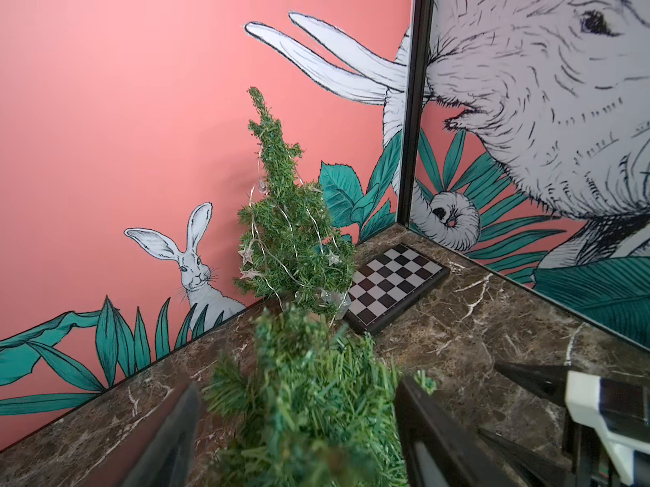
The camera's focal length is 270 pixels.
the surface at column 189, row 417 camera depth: 0.085 m
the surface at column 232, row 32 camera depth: 0.456 m
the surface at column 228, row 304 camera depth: 0.671 m
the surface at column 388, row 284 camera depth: 0.678 m
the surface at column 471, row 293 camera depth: 0.681 m
